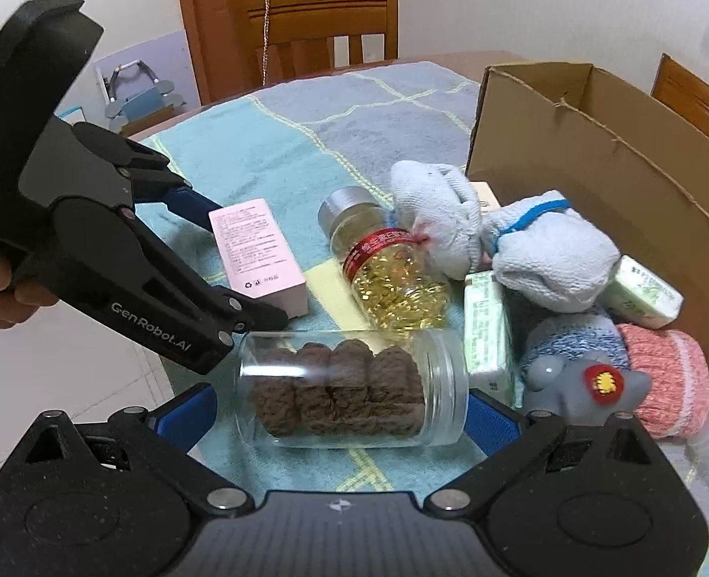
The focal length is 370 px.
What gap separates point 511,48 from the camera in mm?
1123

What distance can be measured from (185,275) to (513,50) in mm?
1479

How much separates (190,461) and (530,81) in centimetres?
33.8

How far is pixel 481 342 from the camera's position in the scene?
15.7cm

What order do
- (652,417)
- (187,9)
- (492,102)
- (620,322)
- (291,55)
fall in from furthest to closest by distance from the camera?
(187,9) → (291,55) → (492,102) → (620,322) → (652,417)

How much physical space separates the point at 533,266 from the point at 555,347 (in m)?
0.047

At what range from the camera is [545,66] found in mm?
258

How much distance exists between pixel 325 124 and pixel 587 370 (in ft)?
1.084

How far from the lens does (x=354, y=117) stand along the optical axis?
0.371 meters

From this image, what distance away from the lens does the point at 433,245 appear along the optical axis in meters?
0.199

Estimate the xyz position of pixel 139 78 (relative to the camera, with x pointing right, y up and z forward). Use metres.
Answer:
(-0.913, 0.916, 1.254)

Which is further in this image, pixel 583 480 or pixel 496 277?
pixel 496 277

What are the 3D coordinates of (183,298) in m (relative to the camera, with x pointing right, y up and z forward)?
(-0.063, -0.003, 0.130)

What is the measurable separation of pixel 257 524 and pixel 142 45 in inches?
70.79

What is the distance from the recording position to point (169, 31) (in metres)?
1.237

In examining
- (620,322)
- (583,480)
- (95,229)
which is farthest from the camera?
(620,322)

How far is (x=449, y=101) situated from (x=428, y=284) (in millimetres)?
332

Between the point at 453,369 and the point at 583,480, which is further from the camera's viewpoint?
the point at 453,369

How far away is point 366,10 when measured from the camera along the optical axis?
0.689 m

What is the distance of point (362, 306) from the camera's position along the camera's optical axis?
20.2 cm

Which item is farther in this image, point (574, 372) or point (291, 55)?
point (291, 55)

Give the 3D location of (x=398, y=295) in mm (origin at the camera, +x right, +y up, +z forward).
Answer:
(22, -4, 186)

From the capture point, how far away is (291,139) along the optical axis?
339 mm
